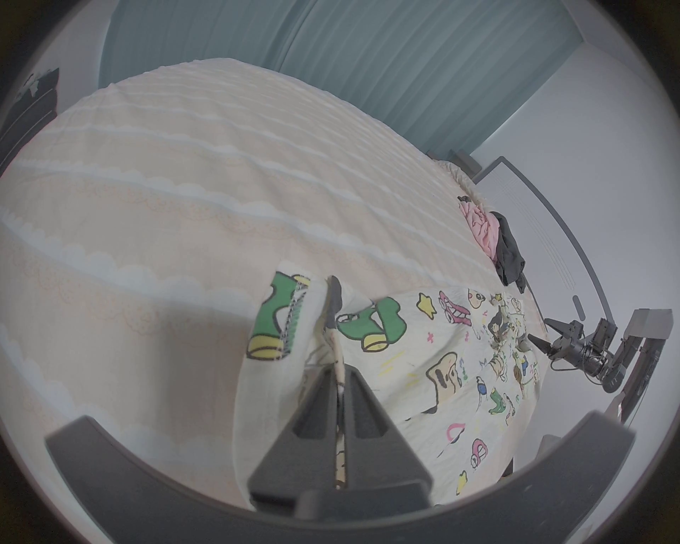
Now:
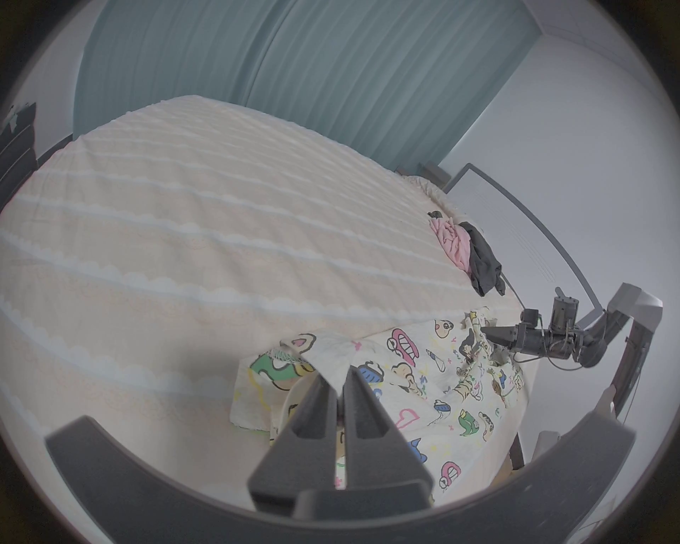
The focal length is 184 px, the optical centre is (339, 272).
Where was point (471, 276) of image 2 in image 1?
[496, 264]
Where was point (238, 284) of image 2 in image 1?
[275, 202]
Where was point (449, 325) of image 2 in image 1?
[481, 297]
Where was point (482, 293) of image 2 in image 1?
[506, 283]
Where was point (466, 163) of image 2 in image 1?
[499, 156]
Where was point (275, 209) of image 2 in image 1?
[314, 152]
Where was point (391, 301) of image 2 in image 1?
[427, 259]
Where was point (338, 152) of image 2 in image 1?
[372, 124]
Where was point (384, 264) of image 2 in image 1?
[419, 225]
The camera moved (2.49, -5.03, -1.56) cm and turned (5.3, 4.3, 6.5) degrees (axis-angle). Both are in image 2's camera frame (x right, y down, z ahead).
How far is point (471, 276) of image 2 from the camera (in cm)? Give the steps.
In image 1: (496, 264)
Lens distortion: too large to triangulate
Depth: about 55.3 cm
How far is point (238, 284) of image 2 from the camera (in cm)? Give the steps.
In image 1: (275, 202)
Lens distortion: too large to triangulate
Depth: about 16.2 cm
